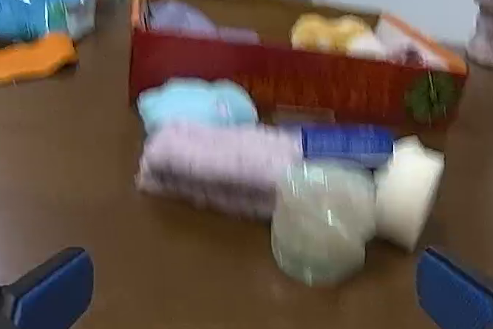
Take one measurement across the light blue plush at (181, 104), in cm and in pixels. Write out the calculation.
Actual size ≈ 8.6 cm
Endpoints: (138, 109), (250, 98)
Size in pixels = √((250 - 138)² + (109 - 98)²) = 113 px
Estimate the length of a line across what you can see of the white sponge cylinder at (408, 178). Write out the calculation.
Actual size ≈ 6.1 cm
Endpoints: (383, 237), (423, 145)
Size in pixels = √((423 - 383)² + (237 - 145)²) = 100 px
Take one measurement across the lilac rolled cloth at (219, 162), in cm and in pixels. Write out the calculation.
Actual size ≈ 5.2 cm
Endpoints: (209, 207), (228, 126)
Size in pixels = √((228 - 209)² + (207 - 126)²) = 83 px
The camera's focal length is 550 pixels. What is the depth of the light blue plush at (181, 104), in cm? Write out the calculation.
Depth = focal length × actual size / size in pixels = 550 × 8.6 / 113 = 41.9 cm
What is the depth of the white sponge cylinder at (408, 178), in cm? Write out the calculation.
Depth = focal length × actual size / size in pixels = 550 × 6.1 / 100 = 33.5 cm
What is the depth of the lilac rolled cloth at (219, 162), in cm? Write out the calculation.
Depth = focal length × actual size / size in pixels = 550 × 5.2 / 83 = 34.5 cm
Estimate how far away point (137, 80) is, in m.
0.46
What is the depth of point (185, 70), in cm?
45.9
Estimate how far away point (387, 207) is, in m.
0.32
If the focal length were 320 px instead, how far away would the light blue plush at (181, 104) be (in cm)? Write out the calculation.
Depth = focal length × actual size / size in pixels = 320 × 8.6 / 113 = 24.4 cm
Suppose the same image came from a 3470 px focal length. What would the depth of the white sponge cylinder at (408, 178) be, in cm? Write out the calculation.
Depth = focal length × actual size / size in pixels = 3470 × 6.1 / 100 = 211.7 cm
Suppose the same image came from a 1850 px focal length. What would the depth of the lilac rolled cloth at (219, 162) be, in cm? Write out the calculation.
Depth = focal length × actual size / size in pixels = 1850 × 5.2 / 83 = 115.9 cm
